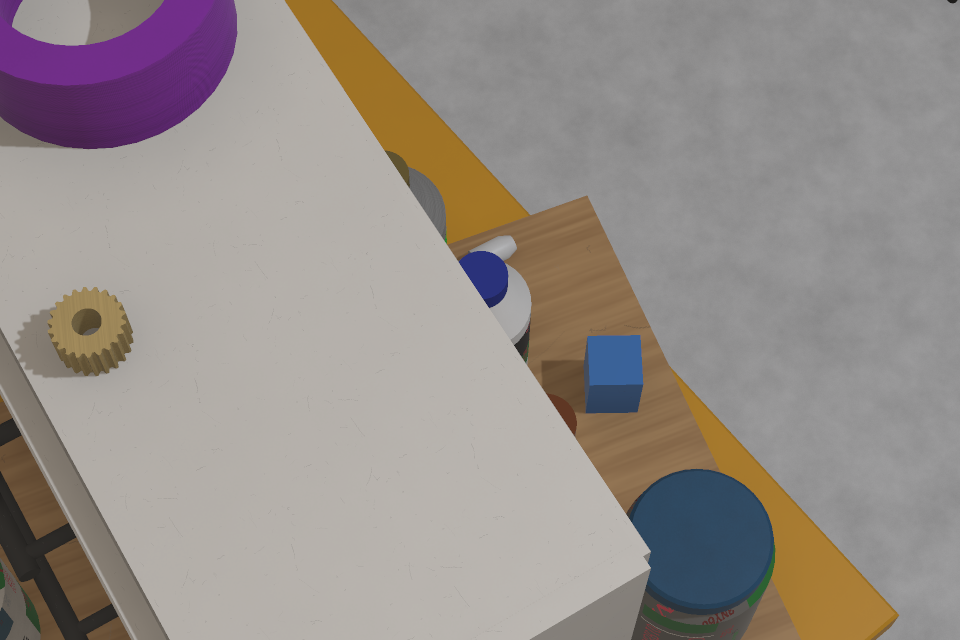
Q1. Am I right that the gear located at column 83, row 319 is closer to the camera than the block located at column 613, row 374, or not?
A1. yes

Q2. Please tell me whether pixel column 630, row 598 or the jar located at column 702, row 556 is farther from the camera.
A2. the jar located at column 702, row 556

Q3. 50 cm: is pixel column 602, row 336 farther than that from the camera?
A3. yes

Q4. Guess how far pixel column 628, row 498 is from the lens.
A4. around 112.8 cm

